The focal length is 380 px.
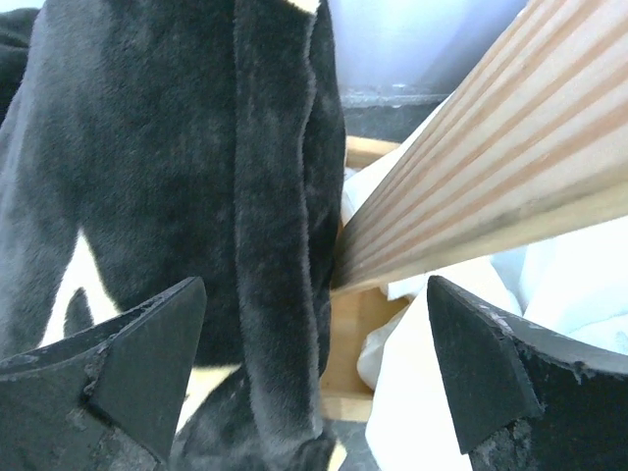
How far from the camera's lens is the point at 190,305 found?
132 millimetres

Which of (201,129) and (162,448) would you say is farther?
(201,129)

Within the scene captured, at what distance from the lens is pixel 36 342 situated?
178 millimetres

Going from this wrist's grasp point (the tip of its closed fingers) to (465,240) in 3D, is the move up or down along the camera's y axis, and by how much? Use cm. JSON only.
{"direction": "up", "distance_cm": 1.8}

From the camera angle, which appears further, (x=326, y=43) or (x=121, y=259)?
(x=326, y=43)

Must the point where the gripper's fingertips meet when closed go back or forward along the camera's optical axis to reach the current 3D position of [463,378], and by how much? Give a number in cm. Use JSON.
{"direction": "back", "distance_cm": 3.8}

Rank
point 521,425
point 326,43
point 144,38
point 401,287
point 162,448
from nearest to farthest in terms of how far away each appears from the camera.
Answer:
point 521,425, point 162,448, point 144,38, point 326,43, point 401,287

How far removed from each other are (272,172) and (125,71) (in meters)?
0.079

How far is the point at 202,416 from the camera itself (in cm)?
19.1

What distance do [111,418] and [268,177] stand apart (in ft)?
0.394

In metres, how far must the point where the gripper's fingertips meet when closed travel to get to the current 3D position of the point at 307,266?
0.042

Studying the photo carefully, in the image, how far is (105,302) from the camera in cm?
17.2

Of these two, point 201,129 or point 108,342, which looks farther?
point 201,129

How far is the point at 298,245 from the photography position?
18.3 centimetres

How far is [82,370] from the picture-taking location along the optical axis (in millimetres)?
72

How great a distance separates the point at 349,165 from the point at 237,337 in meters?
0.204

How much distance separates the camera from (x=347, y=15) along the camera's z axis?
0.311 m

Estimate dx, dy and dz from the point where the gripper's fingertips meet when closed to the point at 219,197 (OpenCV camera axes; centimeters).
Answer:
(-4.5, -3.7, 3.1)

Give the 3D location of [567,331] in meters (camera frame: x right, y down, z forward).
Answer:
(0.183, 0.071, 0.281)

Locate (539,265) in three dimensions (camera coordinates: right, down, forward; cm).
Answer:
(18.0, 2.5, 31.1)

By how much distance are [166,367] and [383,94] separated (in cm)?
36.8

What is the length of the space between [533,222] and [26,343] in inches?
8.42

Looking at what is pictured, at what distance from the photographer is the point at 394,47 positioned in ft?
1.141

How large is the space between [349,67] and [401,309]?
234 millimetres

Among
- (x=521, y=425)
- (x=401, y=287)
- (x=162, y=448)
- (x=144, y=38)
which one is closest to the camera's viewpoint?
(x=521, y=425)

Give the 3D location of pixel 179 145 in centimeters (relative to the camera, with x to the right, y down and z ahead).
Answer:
(-6.6, -4.2, 18.0)

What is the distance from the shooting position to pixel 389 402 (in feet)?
0.700
